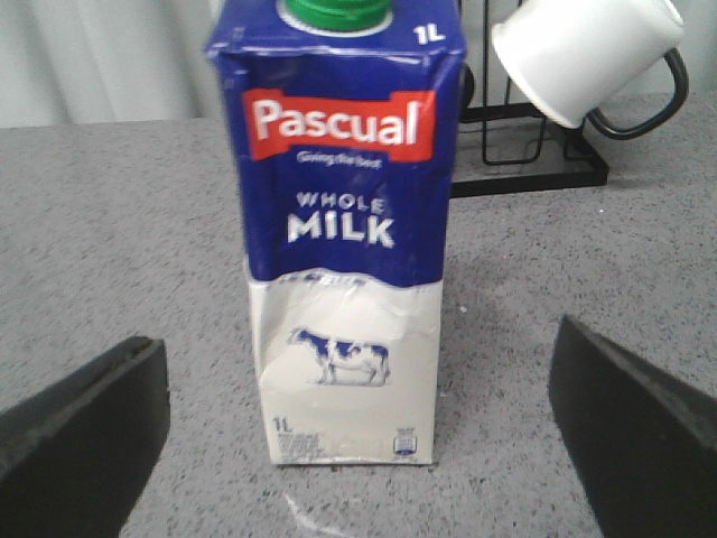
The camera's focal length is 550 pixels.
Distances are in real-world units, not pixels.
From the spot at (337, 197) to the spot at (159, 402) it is 9.3 cm.
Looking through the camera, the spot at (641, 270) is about 35.1 cm away.
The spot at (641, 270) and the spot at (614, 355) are 30.2 cm apart.
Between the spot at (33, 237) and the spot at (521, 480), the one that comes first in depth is the spot at (521, 480).
